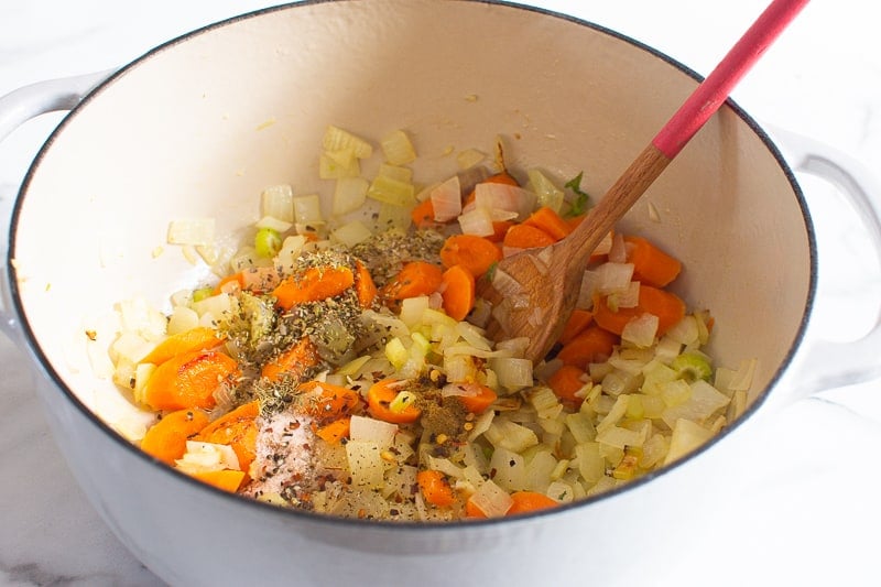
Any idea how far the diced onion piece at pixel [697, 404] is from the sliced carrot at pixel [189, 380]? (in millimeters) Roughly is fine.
163
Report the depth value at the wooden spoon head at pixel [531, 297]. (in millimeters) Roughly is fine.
480
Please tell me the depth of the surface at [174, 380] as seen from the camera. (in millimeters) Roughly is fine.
453
